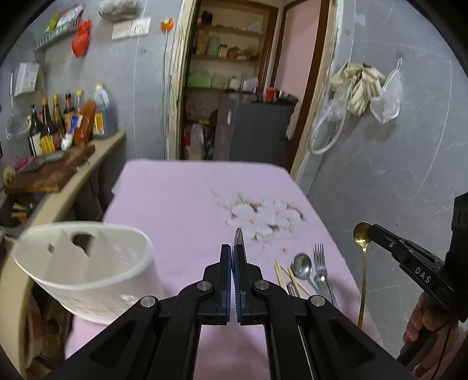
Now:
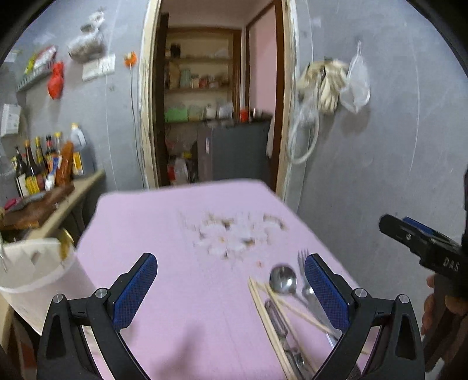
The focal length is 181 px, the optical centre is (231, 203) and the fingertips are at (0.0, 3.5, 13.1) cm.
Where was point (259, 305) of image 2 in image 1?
[282, 286]
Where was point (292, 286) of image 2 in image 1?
[308, 273]
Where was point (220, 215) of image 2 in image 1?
[249, 197]
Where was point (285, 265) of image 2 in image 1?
[305, 254]
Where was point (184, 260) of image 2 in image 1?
[219, 237]
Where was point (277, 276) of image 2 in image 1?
[299, 263]
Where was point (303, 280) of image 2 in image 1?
[317, 269]
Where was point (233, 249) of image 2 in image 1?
[261, 233]
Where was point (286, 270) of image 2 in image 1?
[305, 259]
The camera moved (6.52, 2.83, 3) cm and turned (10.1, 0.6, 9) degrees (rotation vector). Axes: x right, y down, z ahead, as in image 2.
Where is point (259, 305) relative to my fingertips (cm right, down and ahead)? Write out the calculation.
Match in image 1: (282, 286)
Lens distortion: too large to triangulate
Depth by eye ≈ 20.1 cm
Right of the camera ≈ 3.5 cm
Down from the camera ≈ 13.0 cm
Offset = (right, down, depth) - fingertips = (3.5, 13.0, 20.1) - (0.0, 3.5, 13.1) = (3.5, 9.5, 7.0) cm
Is that point where the fingertips would close? no
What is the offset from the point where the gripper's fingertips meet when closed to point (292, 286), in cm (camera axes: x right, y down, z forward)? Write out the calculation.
Match in image 1: (308, 273)
Lens distortion: too large to triangulate
Depth by eye ≈ 21.9 cm
Right of the camera ≈ 8.4 cm
Down from the camera ≈ 11.4 cm
Offset = (right, down, depth) - fingertips = (8.4, 11.4, 21.9) - (0.0, 3.5, 13.1) = (8.4, 7.9, 8.8) cm
Is that point where the fingertips would close? no
